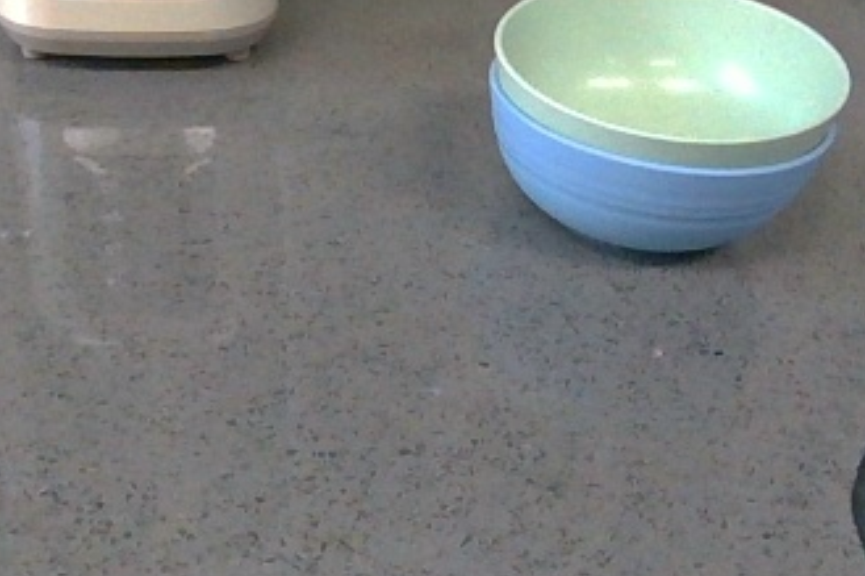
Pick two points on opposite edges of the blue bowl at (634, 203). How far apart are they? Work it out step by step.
Actual size ≈ 11.2 cm
Edges: (498, 144), (793, 199)
Size in the image = √((793 − 498)² + (199 − 144)²) = 300 px
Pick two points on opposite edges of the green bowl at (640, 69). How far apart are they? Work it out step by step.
Actual size ≈ 13.5 cm
Edges: (496, 47), (844, 97)
Size in the image = √((844 − 496)² + (97 − 47)²) = 352 px
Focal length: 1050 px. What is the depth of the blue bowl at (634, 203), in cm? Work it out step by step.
Depth = focal length × actual size / size in the image = 1050 × 11.2 / 300 = 39.2 cm
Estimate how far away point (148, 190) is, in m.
0.450
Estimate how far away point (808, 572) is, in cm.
29.1
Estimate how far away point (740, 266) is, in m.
0.418
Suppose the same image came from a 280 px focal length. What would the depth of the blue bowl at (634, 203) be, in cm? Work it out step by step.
Depth = focal length × actual size / size in the image = 280 × 11.2 / 300 = 10.5 cm
